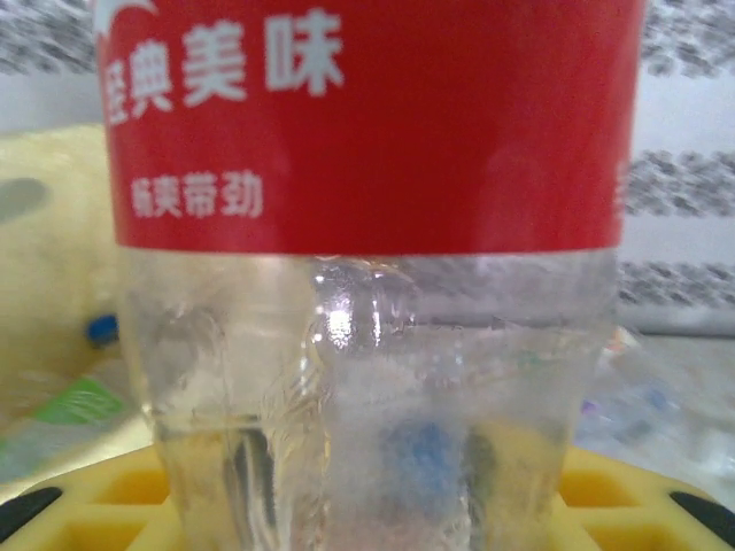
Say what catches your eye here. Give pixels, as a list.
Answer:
- bottle (368, 127)

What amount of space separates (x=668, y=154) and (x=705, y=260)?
0.157 m

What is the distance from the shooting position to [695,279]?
49.2cm

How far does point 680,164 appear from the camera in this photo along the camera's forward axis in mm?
391

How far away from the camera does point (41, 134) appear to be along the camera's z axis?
1.014 feet

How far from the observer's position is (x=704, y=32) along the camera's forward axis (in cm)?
31.4

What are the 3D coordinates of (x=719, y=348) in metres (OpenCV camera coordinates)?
(0.423, 0.081, 0.525)

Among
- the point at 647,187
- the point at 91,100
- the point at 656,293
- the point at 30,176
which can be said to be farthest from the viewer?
the point at 656,293

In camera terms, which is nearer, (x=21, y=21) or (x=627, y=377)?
(x=21, y=21)

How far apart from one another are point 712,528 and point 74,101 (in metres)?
0.472

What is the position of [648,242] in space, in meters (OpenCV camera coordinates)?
(0.295, -0.037, 0.458)

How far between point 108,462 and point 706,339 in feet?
2.144

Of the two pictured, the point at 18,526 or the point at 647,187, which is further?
the point at 647,187

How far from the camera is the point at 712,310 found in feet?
1.724

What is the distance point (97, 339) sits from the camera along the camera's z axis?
40.6cm

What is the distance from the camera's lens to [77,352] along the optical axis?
399mm

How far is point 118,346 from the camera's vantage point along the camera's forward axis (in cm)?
41.4

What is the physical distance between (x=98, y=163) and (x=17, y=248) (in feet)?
0.302
